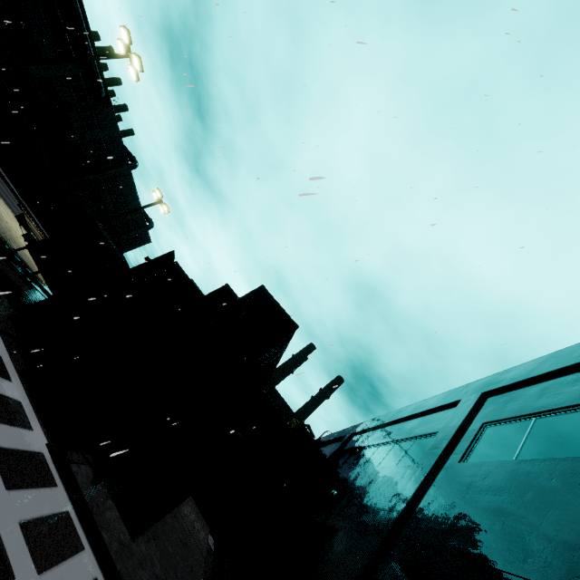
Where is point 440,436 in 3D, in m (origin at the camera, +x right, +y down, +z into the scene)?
(4.59, 4.45, 8.81)

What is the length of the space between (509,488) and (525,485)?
12.2 inches

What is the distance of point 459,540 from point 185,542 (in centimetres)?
1270

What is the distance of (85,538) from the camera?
617 cm

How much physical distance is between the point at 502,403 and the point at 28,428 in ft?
39.6

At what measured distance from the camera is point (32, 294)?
14.5m

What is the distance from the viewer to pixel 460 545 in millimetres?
5215

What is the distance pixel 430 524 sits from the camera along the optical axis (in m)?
6.25

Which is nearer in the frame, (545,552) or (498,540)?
(545,552)

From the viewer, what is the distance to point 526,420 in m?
7.00

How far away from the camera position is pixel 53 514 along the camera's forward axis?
5.61 metres

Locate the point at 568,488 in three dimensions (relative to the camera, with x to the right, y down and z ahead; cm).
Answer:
(440, 314, 457)

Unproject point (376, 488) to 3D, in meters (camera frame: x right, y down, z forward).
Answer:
(2.88, 6.61, 9.64)

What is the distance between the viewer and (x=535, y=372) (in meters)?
7.80

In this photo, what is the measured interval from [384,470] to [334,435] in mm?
12429

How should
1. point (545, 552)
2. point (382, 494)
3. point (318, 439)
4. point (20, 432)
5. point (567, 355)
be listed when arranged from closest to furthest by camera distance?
point (545, 552)
point (20, 432)
point (567, 355)
point (382, 494)
point (318, 439)

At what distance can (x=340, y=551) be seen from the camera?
26.5ft

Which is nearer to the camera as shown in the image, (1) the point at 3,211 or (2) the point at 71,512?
(2) the point at 71,512

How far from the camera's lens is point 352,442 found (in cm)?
1722

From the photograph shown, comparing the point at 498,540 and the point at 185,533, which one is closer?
the point at 498,540

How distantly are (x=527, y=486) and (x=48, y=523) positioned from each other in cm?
873

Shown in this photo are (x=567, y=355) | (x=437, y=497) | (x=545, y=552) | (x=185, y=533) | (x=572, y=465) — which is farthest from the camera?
(x=185, y=533)

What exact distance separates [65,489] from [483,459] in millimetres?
9765
